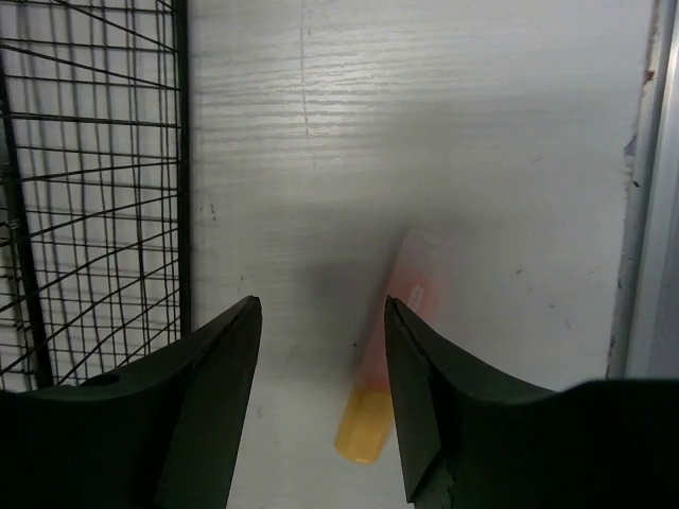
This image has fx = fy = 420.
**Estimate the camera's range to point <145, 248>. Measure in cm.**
19.2 centimetres.

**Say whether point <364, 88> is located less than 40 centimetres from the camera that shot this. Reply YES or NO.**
YES

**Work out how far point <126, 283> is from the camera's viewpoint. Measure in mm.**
Depth: 199 millimetres.

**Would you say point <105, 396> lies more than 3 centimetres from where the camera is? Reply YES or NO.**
YES

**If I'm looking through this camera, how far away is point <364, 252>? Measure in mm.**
It's roughly 183 millimetres from the lens.

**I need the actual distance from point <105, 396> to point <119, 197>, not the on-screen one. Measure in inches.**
Roughly 6.0 inches.

